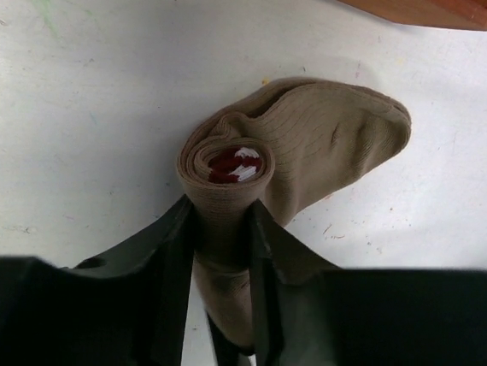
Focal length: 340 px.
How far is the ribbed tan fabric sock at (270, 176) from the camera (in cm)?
15.4
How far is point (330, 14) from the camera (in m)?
0.156
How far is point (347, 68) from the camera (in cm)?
17.4
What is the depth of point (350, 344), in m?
0.040
